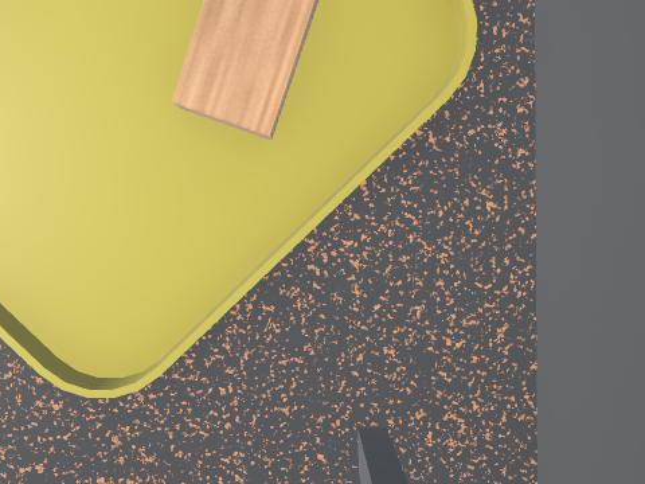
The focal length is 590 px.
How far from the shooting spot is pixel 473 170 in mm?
193

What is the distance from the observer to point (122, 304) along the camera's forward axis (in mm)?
186

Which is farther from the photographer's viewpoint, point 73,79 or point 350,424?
point 350,424

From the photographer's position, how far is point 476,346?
7.89 inches

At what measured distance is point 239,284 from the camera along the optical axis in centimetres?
18.6

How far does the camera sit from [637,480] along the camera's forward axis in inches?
8.33

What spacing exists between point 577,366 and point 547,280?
0.032 metres

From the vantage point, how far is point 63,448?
193 mm

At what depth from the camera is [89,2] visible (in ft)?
0.574

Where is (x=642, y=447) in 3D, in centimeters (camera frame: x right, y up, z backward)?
(11.1, -7.1, -21.0)

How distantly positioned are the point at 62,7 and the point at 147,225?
71 millimetres

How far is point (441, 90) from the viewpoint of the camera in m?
0.180

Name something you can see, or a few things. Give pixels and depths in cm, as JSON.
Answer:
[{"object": "tray", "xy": [117, 176], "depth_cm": 18.2}, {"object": "block", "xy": [243, 61], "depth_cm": 16.3}]

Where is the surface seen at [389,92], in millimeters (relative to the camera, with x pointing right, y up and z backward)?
(21, 47, -185)

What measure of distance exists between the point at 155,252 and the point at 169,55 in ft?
0.202

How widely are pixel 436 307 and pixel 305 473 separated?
0.072 meters
